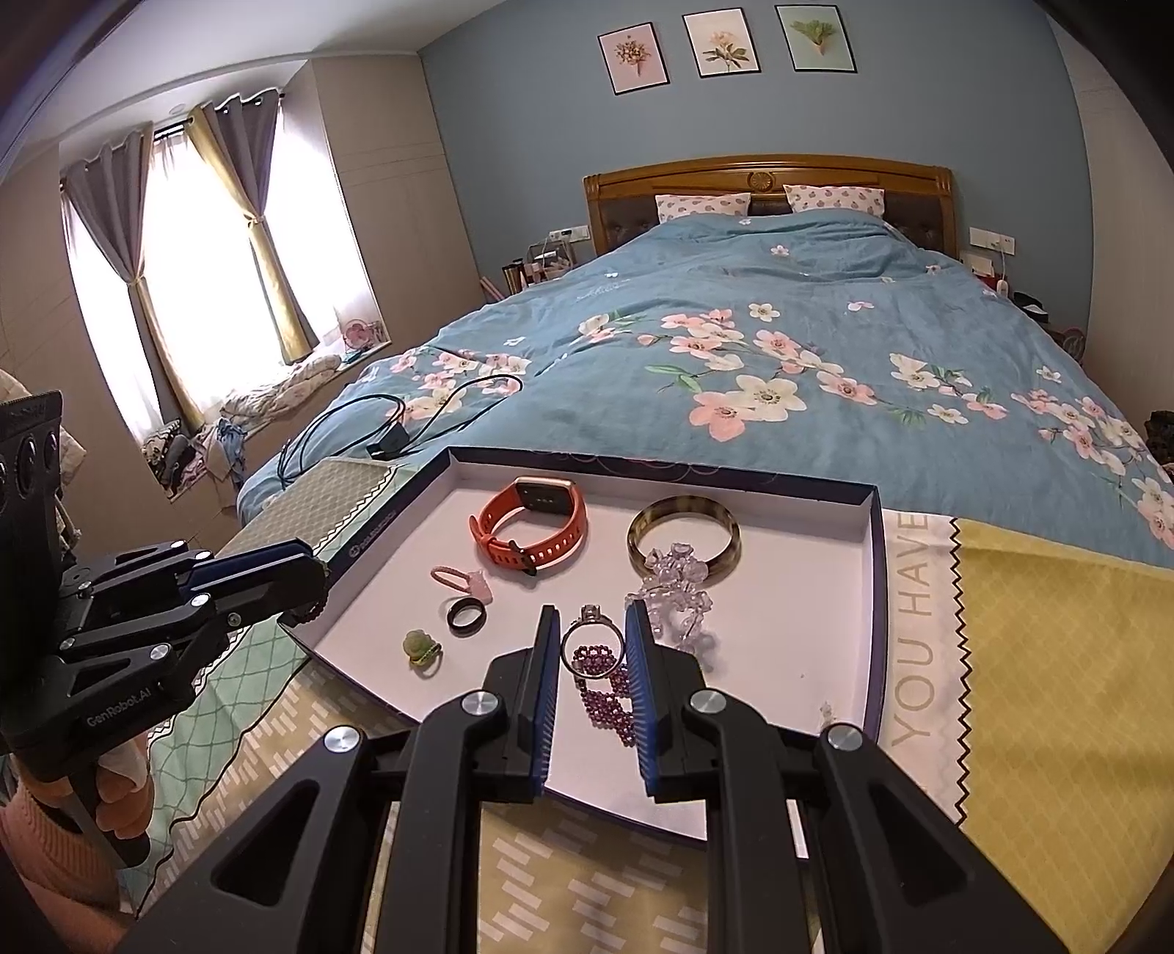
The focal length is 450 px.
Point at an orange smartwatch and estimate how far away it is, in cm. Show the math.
Pixel: (544, 494)
Edge pixels: (489, 557), (578, 488)
Size in the image = sqrt((578 - 489)**2 + (557 - 488)**2) = 113 px
Actual size ~ 6.7 cm
Distance = focal length * actual size / size in the image = 450 * 6.7 / 113 = 26.7 cm
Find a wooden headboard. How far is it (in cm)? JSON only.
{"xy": [764, 173], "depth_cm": 148.7}
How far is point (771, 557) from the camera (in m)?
0.227
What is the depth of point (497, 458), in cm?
32.1
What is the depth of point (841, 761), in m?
0.060
